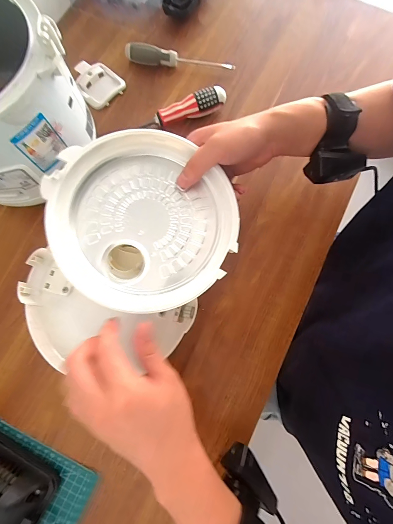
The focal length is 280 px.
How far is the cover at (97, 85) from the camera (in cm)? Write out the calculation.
Edges: (79, 62), (111, 101)
Real span parallel to the image plane ≈ 8.7 cm
Span in pixels = √((111 - 79)² + (101 - 62)²) = 50 px
Distance from the camera = focal length · real span / span in pixels = 280 · 8.7 / 50 = 48.7 cm
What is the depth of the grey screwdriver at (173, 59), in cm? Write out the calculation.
Edges: (124, 50), (234, 69)
Real span parallel to the image plane ≈ 19.5 cm
Span in pixels = √((234 - 124)² + (69 - 50)²) = 112 px
Distance from the camera = focal length · real span / span in pixels = 280 · 19.5 / 112 = 48.8 cm
